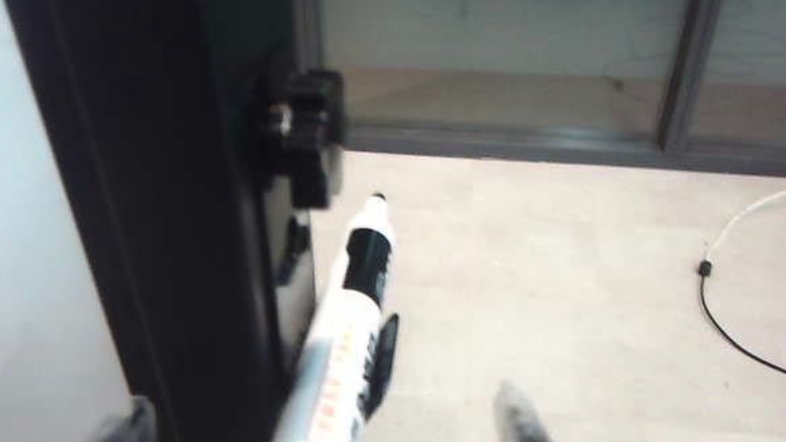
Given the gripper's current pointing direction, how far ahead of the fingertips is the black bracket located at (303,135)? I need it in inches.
0.7
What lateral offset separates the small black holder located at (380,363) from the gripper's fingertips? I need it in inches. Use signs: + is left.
-0.3
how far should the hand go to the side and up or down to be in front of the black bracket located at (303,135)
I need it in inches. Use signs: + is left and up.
0.1, 1.6
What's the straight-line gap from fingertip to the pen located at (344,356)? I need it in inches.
0.8
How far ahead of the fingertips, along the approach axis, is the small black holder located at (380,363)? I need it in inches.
0.8
